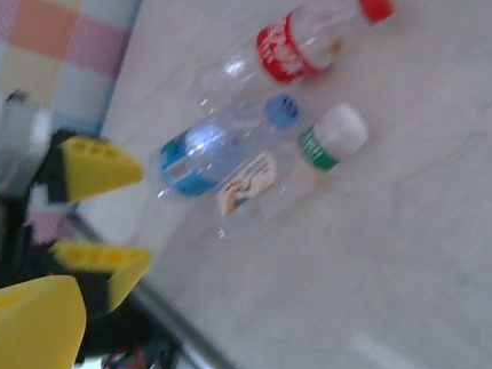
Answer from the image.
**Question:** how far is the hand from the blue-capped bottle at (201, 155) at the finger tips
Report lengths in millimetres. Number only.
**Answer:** 384

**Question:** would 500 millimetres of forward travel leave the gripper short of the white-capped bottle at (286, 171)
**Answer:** no

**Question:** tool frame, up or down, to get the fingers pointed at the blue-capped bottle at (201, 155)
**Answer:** down

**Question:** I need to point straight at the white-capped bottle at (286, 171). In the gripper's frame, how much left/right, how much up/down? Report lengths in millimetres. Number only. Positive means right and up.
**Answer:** -6, -146

